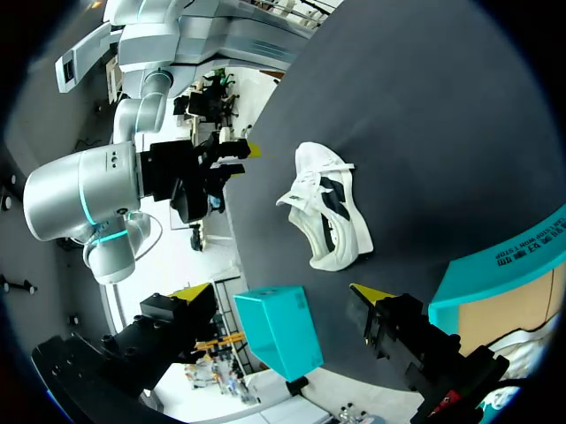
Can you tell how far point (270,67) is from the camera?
74.9 centimetres
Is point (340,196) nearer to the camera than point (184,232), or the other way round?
point (340,196)
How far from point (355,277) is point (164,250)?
315.4 centimetres
